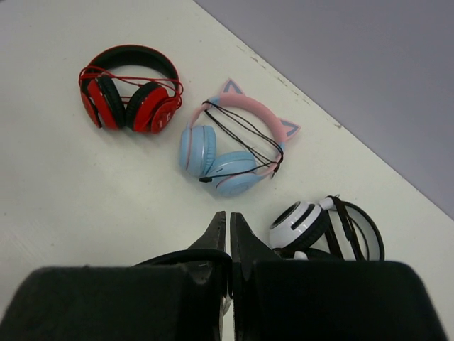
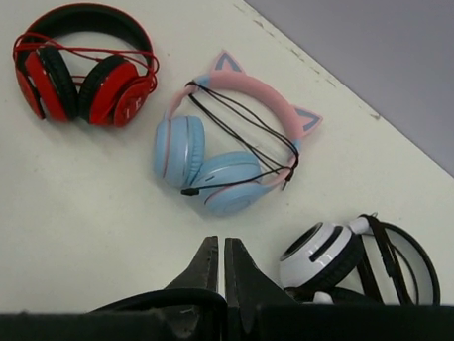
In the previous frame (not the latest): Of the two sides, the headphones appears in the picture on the left.
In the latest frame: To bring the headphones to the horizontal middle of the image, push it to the right.
